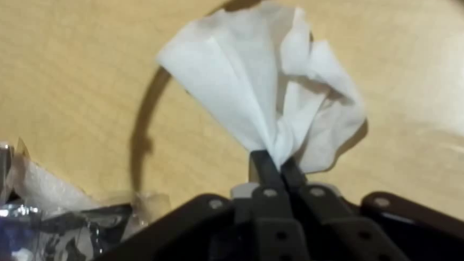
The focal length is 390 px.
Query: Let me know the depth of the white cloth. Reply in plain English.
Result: Depth: 15.4 cm.
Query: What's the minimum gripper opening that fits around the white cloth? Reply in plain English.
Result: Close to 5.1 cm.
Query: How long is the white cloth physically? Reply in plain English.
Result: Around 7.7 cm long.
